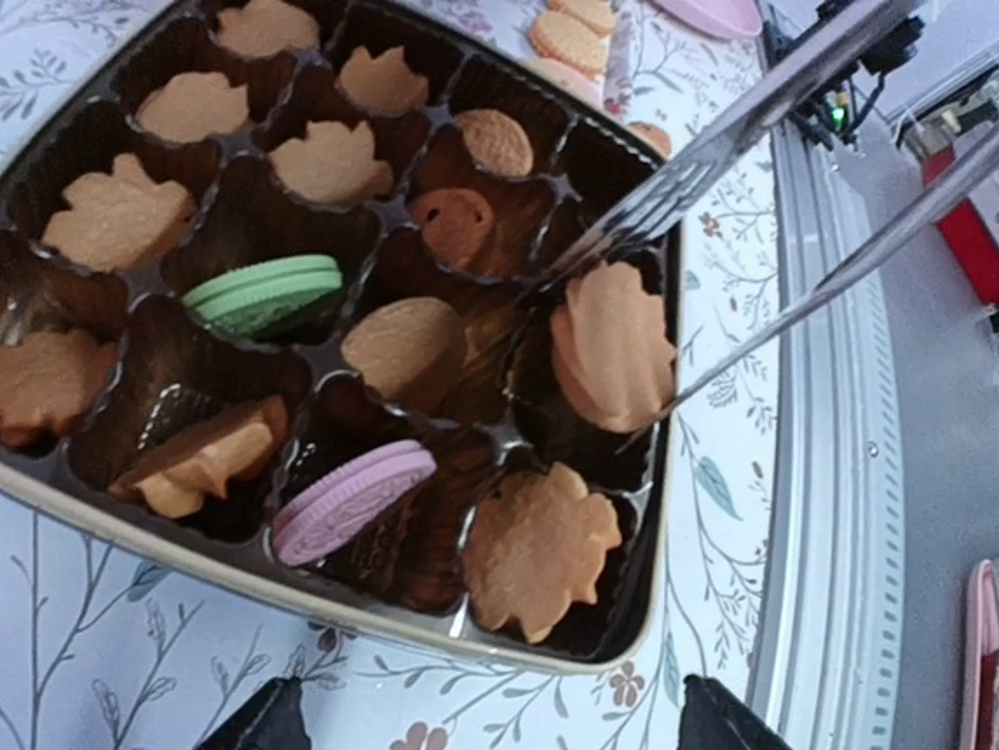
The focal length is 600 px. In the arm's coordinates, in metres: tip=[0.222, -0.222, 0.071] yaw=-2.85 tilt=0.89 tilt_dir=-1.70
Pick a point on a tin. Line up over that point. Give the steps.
Tin: at (290, 585)
Where the gripper would land: (377, 673)
Offset right in the picture ≈ -0.033 m
Offset up in the picture ≈ 0.021 m
Picture right, in the arm's axes = (cos(yaw), sin(yaw)) = (cos(-2.85), sin(-2.85)) = (-0.958, -0.287)
Picture up, in the arm's axes = (-sin(yaw), cos(yaw)) = (0.287, -0.958)
Move = offset right * picture right + offset up * picture up = -0.033 * (-0.958, -0.287) + 0.021 * (0.287, -0.958) = (0.038, -0.011) m
Goal = tip + move = (0.222, -0.222) + (0.038, -0.011) = (0.260, -0.233) m
Distance to move = sqrt(0.038^2 + (-0.011)^2) = 0.040 m
Already lined up (within 0.02 m)? 0.040 >= 0.02, so no
